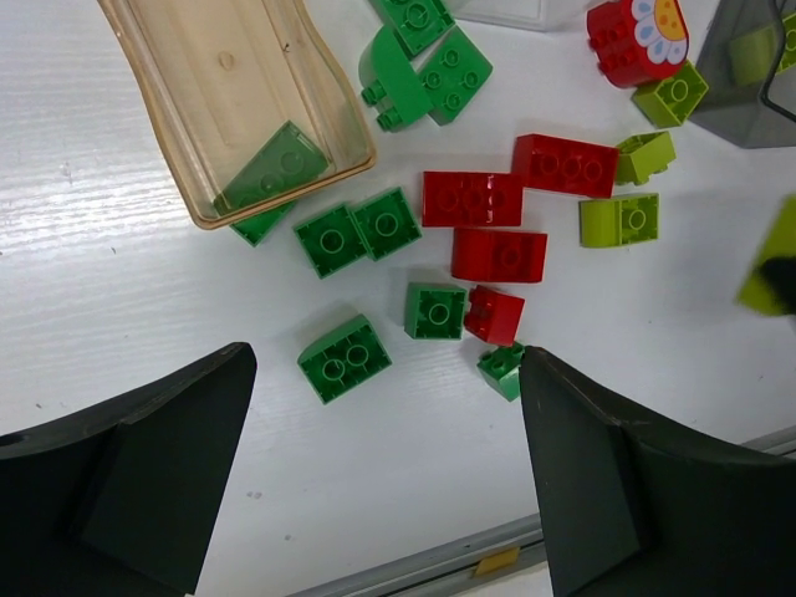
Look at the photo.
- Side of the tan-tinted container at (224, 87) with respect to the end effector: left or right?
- From what I can see, left.
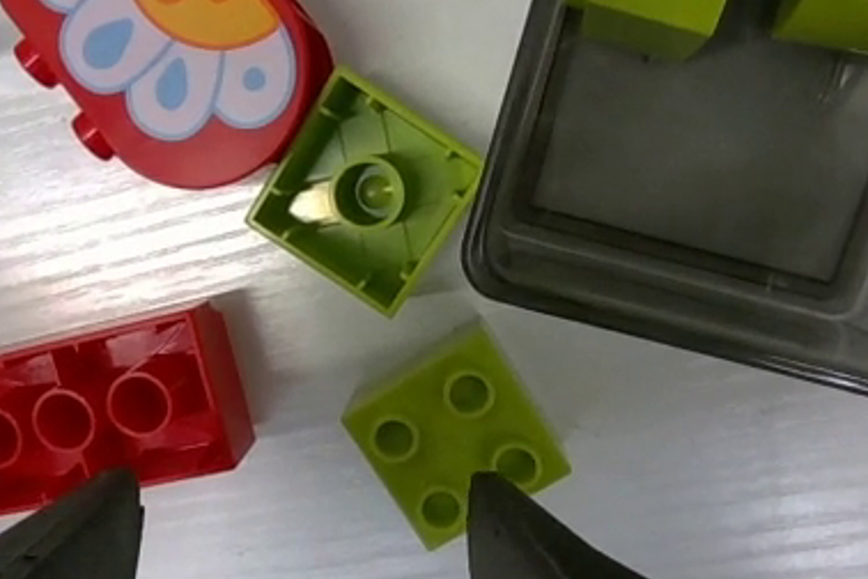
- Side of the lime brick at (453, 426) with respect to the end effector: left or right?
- From what I can see, right.
